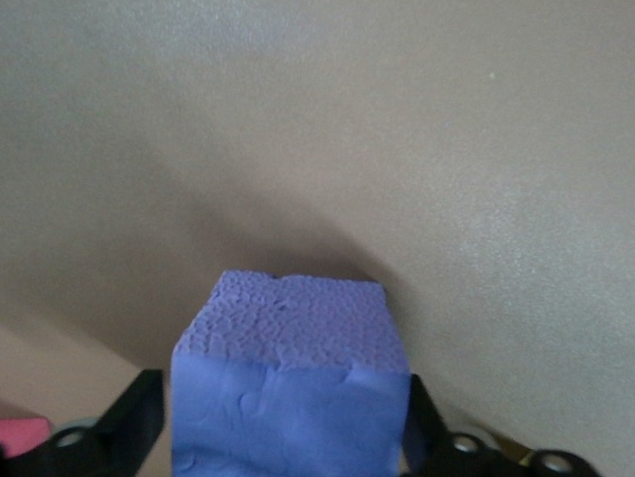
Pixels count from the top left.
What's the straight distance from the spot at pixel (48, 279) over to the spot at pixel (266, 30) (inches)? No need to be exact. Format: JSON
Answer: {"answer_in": 5}
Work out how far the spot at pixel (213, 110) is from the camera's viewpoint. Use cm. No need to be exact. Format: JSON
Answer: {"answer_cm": 15}
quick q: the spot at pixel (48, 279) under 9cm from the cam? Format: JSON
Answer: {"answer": false}
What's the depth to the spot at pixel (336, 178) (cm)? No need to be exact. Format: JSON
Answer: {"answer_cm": 15}
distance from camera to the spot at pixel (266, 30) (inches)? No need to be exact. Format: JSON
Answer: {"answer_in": 5}
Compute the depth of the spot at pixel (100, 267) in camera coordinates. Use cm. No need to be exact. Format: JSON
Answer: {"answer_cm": 16}
